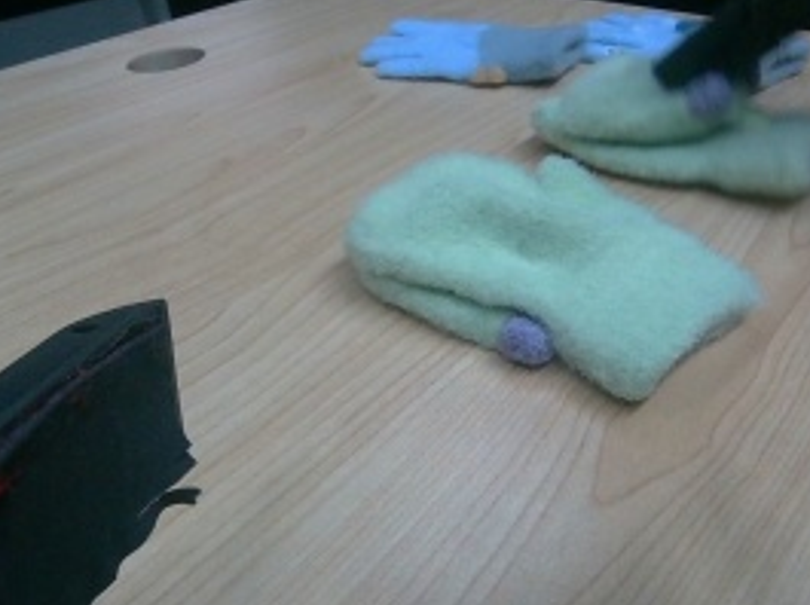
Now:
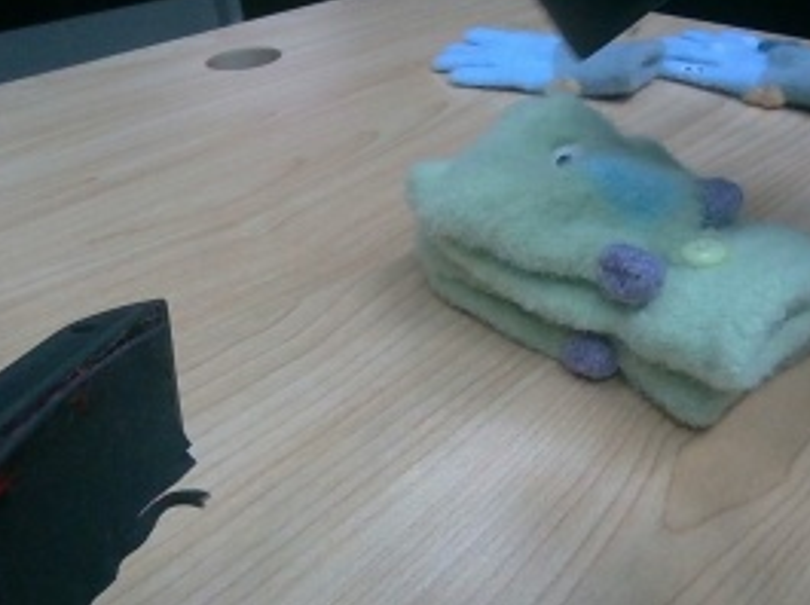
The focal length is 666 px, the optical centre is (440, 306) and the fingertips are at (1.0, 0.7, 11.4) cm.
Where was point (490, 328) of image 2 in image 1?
[422, 322]
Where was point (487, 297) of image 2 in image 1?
[421, 294]
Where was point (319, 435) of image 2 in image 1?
[252, 436]
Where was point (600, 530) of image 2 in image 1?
[532, 509]
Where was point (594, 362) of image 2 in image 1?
[531, 349]
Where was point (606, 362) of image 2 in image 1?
[544, 347]
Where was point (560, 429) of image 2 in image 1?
[491, 414]
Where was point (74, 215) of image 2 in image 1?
out of view
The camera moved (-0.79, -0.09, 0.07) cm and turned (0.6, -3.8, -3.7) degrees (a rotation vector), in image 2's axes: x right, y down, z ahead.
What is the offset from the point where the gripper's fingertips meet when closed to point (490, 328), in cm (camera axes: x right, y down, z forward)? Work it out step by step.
Match in image 1: (422, 322)
Lens distortion: small
Without the rotation = (422, 322) rotated by (-0.6, 3.8, 3.7) degrees = (465, 329)
Shift in x = 465 - 490 = -25 px
Pixels from centre = 465 - 440 = 25 px
Depth = (focal length * move right - pixels from centre * move ahead) / shift = (666 * (-0.79) - 25 * 0.07) / (-25) = (-526.14 - 1.75) / (-25) = -527.89 / (-25) = 21.1 cm
Right of the camera = (x - centre x) * depth / focal length = (490 - 440) * 21.1 / 666 = 1.6 cm
Down from the camera = (y - centre y) * depth / focal length = (328 - 306) * 21.1 / 666 = 0.7 cm
Offset = (right, down, depth) - fingertips = (1.6, 0.7, 21.1) - (1.0, 0.7, 11.4) = (0.6, 0.0, 9.7) cm
Between the fingers? no
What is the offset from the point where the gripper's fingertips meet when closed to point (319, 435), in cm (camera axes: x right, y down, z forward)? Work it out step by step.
Match in image 1: (252, 436)
Lens distortion: small
Without the rotation = (252, 436) rotated by (-0.6, 3.8, 3.7) degrees = (290, 430)
Shift in x = 290 - 319 = -29 px
Pixels from centre = 290 - 440 = -150 px
Depth = (focal length * move right - pixels from centre * move ahead) / shift = (666 * (-0.79) - (-150) * 0.07) / (-29) = (-526.14 - (-10.5)) / (-29) = -515.64 / (-29) = 17.8 cm
Right of the camera = (x - centre x) * depth / focal length = (319 - 440) * 17.8 / 666 = -3.2 cm
Down from the camera = (y - centre y) * depth / focal length = (435 - 306) * 17.8 / 666 = 3.4 cm
Offset = (right, down, depth) - fingertips = (-3.2, 3.4, 17.8) - (1.0, 0.7, 11.4) = (-4.2, 2.7, 6.4) cm
Between the fingers? no
